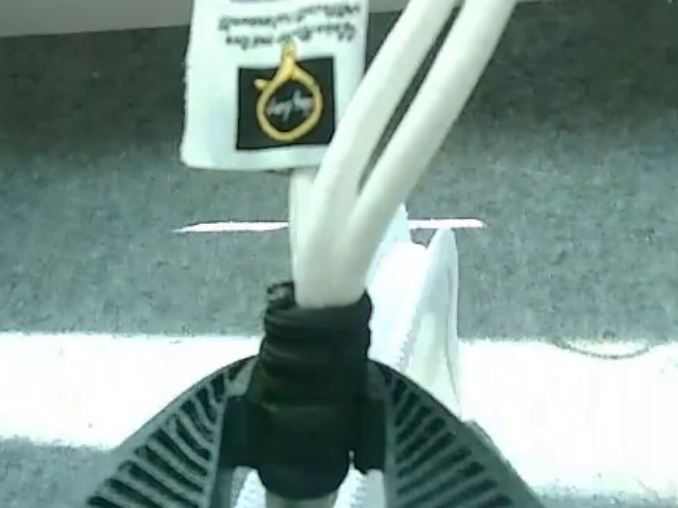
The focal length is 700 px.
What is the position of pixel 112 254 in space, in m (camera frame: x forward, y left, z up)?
(0.426, 0.137, 0.000)

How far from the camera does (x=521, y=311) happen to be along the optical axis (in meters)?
0.364

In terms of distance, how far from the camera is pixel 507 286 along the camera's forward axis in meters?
0.371

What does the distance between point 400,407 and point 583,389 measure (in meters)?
0.258

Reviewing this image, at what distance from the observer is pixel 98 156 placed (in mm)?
460

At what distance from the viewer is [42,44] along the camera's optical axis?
0.512 meters

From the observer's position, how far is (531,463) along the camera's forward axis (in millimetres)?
334

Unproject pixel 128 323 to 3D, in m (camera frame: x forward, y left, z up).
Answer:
(0.405, 0.121, -0.040)

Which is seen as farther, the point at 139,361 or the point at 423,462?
the point at 139,361

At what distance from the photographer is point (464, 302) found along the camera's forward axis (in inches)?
14.64

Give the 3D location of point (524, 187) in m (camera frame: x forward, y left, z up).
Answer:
(0.392, -0.105, 0.038)

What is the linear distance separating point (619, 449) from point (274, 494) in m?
0.255

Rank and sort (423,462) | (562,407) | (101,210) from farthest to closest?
(101,210)
(562,407)
(423,462)

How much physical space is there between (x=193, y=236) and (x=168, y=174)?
0.164 ft

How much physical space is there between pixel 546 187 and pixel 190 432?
0.320 metres

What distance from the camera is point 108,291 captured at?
1.366ft

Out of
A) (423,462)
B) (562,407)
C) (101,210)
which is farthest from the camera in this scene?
(101,210)

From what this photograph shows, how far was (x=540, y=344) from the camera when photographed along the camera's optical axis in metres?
0.355

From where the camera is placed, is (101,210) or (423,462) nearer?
(423,462)

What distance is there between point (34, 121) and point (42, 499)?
0.251m

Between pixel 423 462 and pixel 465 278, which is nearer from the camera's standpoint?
pixel 423 462

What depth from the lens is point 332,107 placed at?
112 mm

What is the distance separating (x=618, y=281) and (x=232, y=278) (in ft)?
0.689
